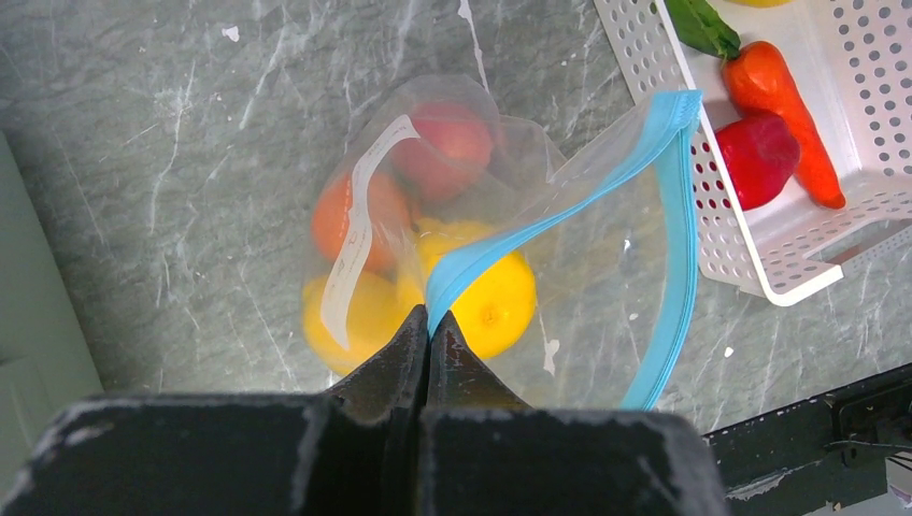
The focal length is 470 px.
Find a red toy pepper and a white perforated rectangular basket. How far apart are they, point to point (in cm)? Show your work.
Red toy pepper: at (758, 144), depth ≈ 34.6 cm
White perforated rectangular basket: at (840, 38), depth ≈ 40.0 cm
Offset in the image plane ≈ 15.1 cm
Depth offset = 40.0 - 34.6 = 5.4 cm
Distance = √(offset in the image plane² + depth offset²) = √(15.1² + 5.4²) = 16.0 cm
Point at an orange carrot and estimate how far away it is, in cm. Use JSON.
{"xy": [758, 80], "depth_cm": 37.3}
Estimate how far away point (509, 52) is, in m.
0.375
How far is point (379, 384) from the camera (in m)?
0.085
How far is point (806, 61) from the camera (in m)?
0.415
